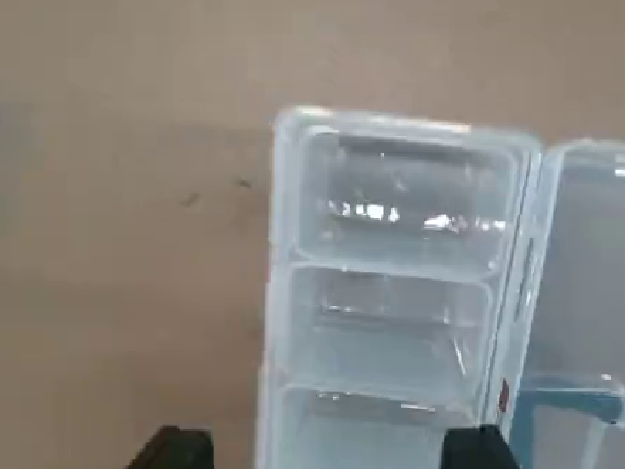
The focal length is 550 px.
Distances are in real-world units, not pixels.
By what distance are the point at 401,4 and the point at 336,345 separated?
0.19 metres

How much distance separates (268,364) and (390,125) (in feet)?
0.38

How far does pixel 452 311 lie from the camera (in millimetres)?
322

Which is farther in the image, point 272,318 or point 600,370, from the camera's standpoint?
point 600,370

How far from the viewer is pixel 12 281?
0.37 metres

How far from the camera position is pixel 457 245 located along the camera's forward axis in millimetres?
308

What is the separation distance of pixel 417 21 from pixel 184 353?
245 millimetres

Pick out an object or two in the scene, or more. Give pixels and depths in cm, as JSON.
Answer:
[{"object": "bare table", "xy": [80, 203], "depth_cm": 35.2}, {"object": "box", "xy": [398, 346], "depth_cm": 31.4}]

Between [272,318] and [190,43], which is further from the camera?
[190,43]

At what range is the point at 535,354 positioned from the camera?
0.32 meters

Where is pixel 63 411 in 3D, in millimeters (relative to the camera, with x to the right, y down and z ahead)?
(-167, 120, 378)

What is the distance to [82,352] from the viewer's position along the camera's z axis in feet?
1.21

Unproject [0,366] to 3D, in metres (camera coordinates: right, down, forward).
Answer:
(-0.207, 0.088, 0.380)

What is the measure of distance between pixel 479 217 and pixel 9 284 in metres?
0.30

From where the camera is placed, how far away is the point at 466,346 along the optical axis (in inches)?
11.39

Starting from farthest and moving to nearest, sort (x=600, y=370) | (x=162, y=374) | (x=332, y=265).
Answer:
(x=162, y=374)
(x=600, y=370)
(x=332, y=265)

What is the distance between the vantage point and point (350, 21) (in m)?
0.31

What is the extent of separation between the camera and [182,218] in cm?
34.4
